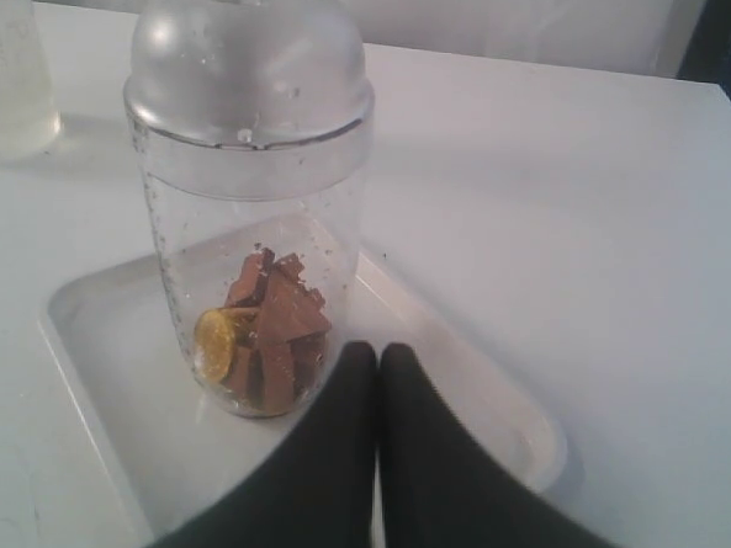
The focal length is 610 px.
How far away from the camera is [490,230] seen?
420mm

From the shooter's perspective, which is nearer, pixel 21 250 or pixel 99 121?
pixel 21 250

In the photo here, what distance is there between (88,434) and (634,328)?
0.951 feet

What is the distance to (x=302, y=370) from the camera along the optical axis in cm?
27.1

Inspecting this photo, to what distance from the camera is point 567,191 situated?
1.529 feet

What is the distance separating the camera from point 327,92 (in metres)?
0.194

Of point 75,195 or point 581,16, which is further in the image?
point 581,16

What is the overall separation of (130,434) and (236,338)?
7.8cm

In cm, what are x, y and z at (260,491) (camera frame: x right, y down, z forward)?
(-1.2, 2.4, 7.0)

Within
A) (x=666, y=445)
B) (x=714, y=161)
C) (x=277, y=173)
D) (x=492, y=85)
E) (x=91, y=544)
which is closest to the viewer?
(x=277, y=173)

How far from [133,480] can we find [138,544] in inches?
1.18

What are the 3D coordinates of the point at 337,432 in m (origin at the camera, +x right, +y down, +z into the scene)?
(-0.004, 0.022, 0.085)

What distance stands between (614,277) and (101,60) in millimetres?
542

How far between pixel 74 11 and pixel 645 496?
0.801 meters

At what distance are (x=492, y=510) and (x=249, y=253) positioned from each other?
16.9cm

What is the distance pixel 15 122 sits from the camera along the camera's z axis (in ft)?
1.496

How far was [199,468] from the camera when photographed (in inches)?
10.63

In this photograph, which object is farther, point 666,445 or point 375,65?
point 375,65

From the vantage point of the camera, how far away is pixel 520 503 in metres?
0.069

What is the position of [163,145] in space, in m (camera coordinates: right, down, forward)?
(-0.065, -0.041, 0.194)

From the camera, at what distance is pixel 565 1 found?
682mm

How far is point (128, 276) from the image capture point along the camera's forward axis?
36.5 centimetres

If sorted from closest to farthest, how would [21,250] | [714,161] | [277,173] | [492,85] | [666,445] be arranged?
[277,173] < [666,445] < [21,250] < [714,161] < [492,85]
